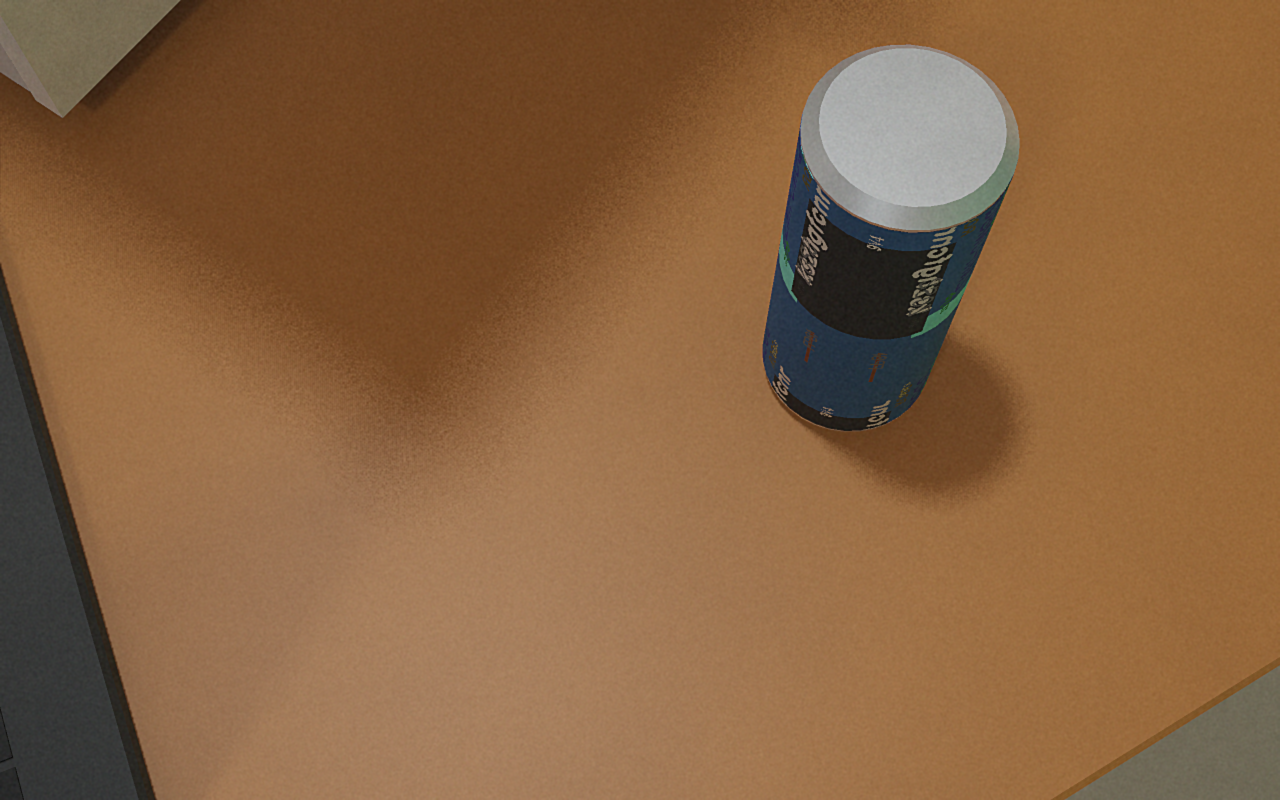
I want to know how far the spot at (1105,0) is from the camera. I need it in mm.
It's about 550 millimeters away.

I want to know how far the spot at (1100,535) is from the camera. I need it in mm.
It's about 471 millimeters away.

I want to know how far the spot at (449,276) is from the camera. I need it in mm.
It's about 506 millimeters away.

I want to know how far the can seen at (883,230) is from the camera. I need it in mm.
It's about 367 millimeters away.

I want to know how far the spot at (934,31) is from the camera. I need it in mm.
It's about 545 millimeters away.

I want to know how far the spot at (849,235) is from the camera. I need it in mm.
It's about 375 millimeters away.

